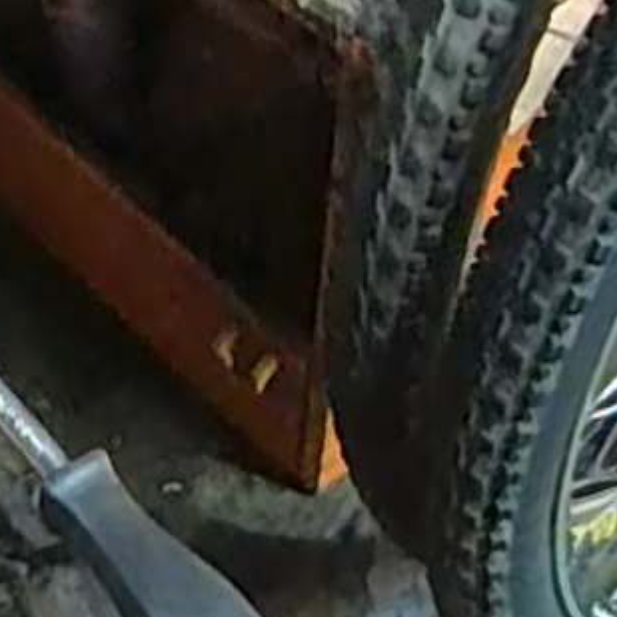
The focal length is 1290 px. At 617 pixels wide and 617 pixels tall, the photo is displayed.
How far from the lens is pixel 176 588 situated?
29.7 cm

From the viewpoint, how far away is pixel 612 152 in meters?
0.42

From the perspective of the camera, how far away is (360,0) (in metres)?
0.51

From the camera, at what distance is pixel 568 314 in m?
0.44

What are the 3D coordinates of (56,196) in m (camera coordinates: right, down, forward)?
(-0.170, -0.076, 0.861)

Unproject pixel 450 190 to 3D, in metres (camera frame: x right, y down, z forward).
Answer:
(0.052, -0.044, 0.475)

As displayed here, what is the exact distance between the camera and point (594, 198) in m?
0.42

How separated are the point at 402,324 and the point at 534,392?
6.9cm

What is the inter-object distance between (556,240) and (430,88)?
0.240ft

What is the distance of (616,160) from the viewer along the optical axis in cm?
41.7

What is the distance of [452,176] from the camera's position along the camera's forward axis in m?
0.47

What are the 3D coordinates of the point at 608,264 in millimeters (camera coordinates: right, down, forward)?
(99, -15, 431)

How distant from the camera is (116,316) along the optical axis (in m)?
0.89

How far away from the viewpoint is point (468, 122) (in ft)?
1.52

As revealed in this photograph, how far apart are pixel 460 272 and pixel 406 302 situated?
2.7 centimetres
